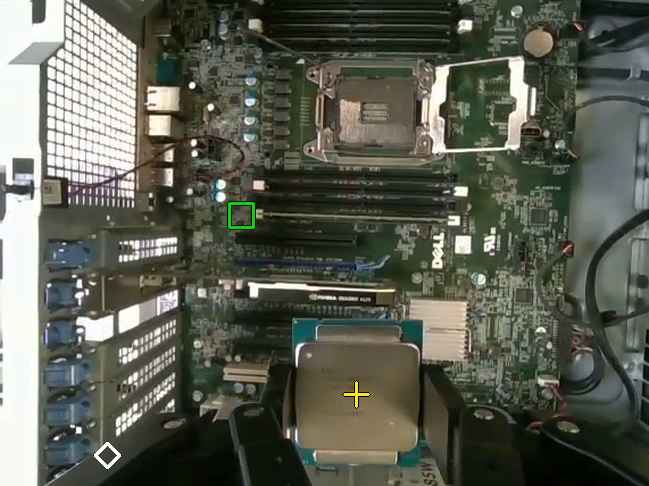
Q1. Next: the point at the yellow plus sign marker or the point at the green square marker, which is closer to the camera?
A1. point at the yellow plus sign marker

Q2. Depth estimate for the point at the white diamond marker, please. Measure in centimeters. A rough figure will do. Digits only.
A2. 9

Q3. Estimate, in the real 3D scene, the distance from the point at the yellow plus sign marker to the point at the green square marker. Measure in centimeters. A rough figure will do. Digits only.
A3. 21

